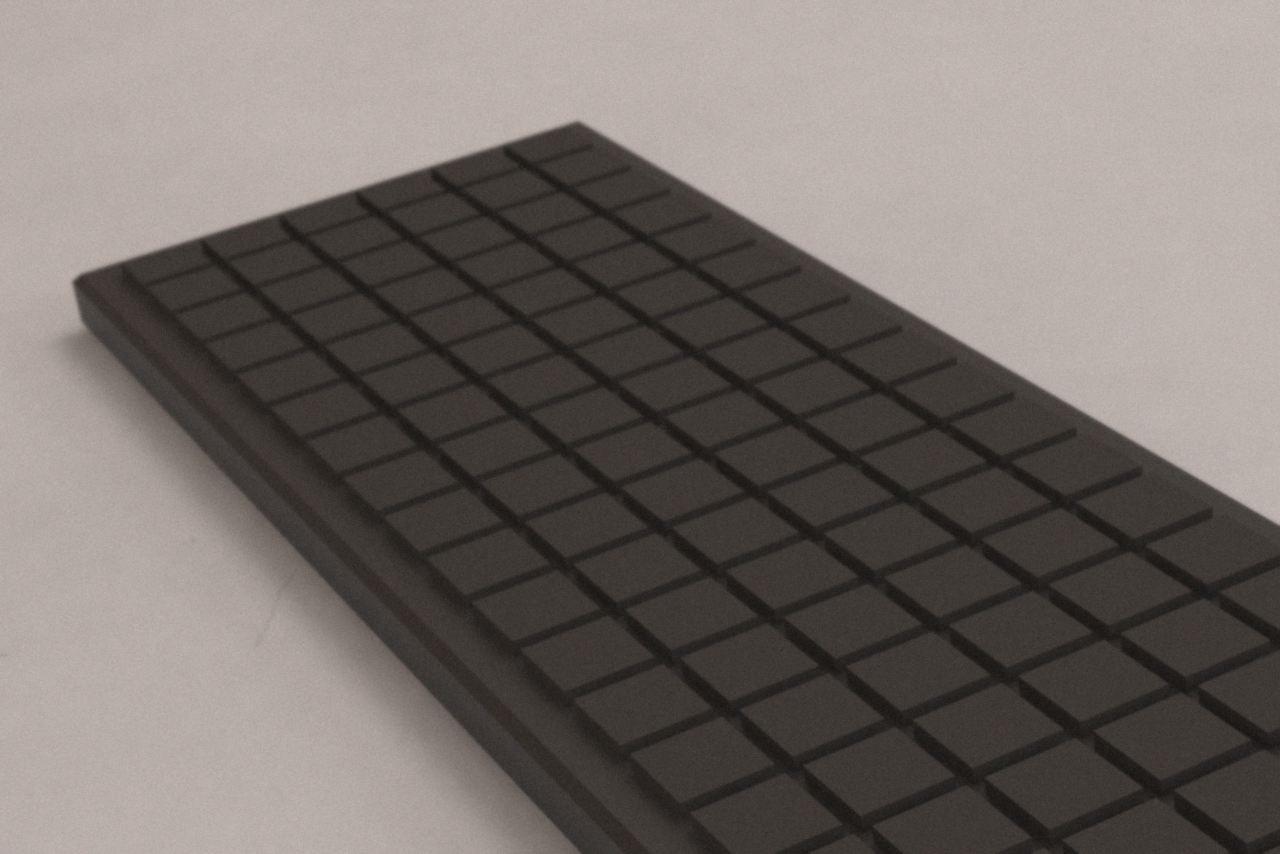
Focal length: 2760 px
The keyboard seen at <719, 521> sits 0.47 meters from the camera.
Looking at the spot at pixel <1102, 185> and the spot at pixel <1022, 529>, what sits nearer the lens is the spot at pixel <1022, 529>.
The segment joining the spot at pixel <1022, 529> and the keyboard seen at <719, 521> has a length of 0.05 meters.
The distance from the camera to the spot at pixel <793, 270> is 0.56 meters.
